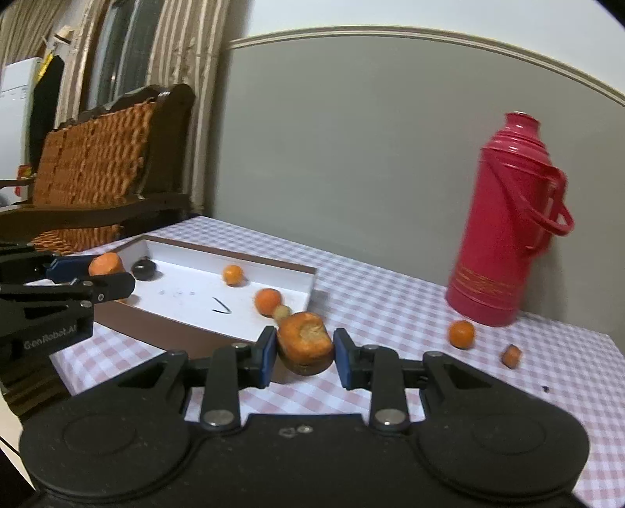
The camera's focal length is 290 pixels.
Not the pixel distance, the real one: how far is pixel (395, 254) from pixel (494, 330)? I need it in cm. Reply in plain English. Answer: Approximately 29.0 centimetres.
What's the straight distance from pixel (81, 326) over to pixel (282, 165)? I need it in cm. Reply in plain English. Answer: About 67.0 centimetres apart.
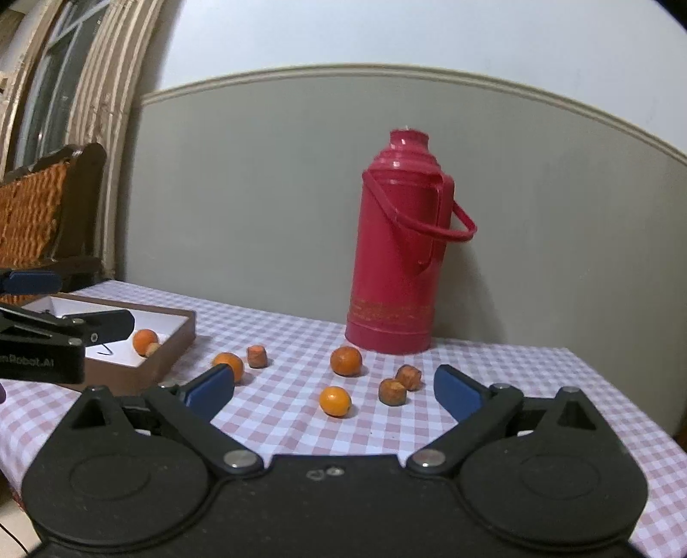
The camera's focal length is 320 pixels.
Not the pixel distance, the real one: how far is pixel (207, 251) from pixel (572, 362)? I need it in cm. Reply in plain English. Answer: Approximately 83.9 centimetres.
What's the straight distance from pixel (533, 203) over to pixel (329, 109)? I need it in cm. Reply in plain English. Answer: About 47.8 centimetres apart.
